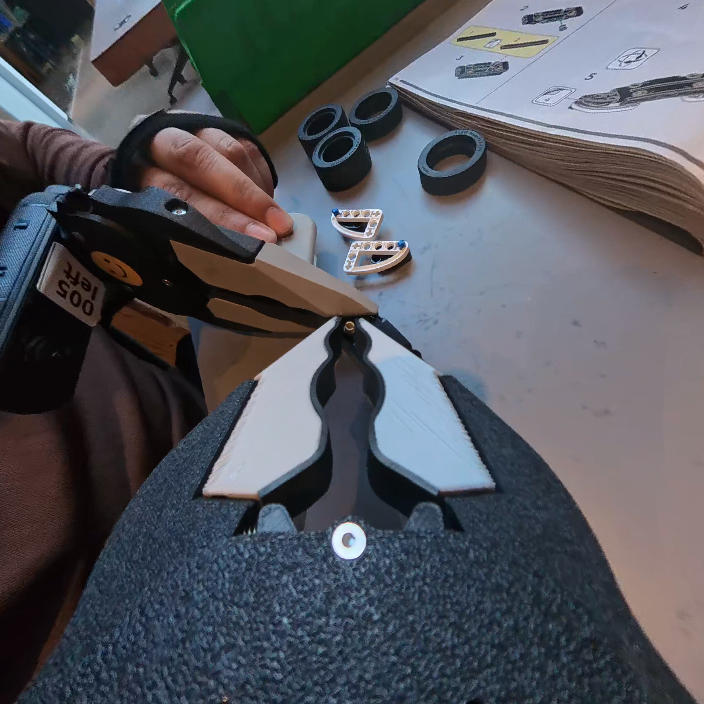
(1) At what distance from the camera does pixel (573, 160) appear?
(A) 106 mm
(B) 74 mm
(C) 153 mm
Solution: (C) 153 mm
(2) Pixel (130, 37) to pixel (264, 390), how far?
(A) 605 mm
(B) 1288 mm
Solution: (A) 605 mm
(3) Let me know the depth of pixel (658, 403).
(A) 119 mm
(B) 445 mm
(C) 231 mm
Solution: (A) 119 mm
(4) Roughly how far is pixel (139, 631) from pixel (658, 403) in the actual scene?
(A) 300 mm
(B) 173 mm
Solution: (B) 173 mm
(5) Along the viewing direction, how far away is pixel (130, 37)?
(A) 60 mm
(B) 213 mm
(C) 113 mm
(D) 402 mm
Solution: (D) 402 mm
